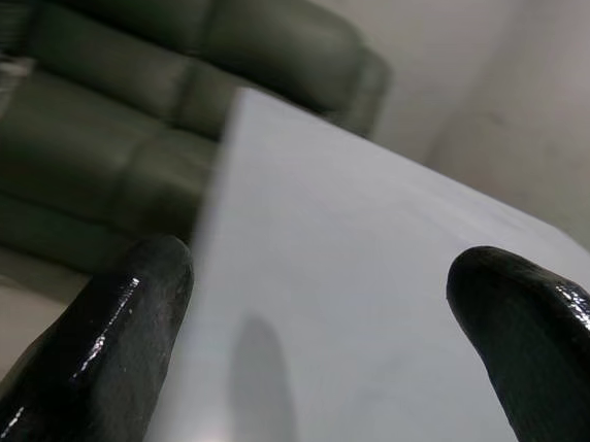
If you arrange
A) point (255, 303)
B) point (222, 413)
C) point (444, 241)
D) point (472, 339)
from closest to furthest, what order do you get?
point (472, 339), point (222, 413), point (255, 303), point (444, 241)

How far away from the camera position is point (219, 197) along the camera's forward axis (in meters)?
0.306

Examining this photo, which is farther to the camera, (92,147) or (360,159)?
(92,147)

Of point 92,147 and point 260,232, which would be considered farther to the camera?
point 92,147

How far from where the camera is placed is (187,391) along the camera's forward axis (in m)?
0.151

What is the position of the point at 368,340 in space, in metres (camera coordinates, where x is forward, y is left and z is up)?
(0.226, -0.040, -0.065)

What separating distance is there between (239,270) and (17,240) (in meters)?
0.901

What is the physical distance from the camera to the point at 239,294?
8.42 inches

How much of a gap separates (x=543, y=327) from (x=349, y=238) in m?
0.273

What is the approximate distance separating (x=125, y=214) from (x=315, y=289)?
2.401 feet

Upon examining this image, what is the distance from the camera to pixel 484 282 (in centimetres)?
8.7

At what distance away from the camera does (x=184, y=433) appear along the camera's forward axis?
5.38 inches

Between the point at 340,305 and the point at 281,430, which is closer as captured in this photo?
the point at 281,430

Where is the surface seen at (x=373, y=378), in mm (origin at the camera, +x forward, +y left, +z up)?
(199, -38, -76)

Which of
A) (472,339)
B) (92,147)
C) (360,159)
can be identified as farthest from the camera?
(92,147)

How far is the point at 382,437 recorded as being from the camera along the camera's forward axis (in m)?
0.170

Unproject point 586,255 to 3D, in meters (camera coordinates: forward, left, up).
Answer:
(0.724, -0.511, -0.060)

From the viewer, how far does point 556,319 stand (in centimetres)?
6.7

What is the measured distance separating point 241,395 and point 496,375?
0.105 m

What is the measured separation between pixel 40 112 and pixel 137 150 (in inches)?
8.20

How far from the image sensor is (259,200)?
33.2 cm

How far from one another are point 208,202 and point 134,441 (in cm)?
23.4

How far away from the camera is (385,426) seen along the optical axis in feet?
0.578
